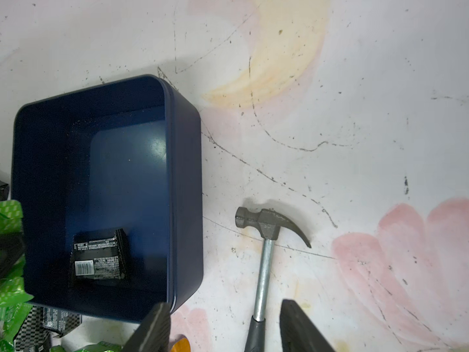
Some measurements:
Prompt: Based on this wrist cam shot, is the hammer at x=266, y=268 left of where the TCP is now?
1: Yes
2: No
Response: 2

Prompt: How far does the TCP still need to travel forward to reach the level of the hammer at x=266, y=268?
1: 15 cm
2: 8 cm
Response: 2

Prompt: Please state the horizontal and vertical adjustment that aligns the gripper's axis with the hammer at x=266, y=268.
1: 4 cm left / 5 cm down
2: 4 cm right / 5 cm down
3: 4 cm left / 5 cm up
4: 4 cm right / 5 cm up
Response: 2

